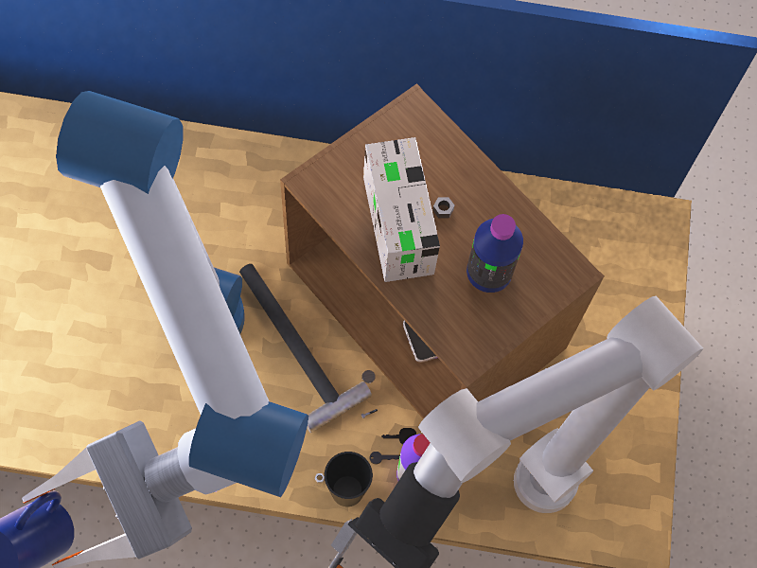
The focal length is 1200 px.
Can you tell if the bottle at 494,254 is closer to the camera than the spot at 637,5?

yes

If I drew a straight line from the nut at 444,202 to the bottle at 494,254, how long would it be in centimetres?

17 cm

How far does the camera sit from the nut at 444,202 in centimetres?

166 cm

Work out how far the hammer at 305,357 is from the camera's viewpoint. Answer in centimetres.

185 cm

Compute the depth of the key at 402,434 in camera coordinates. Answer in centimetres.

183 cm

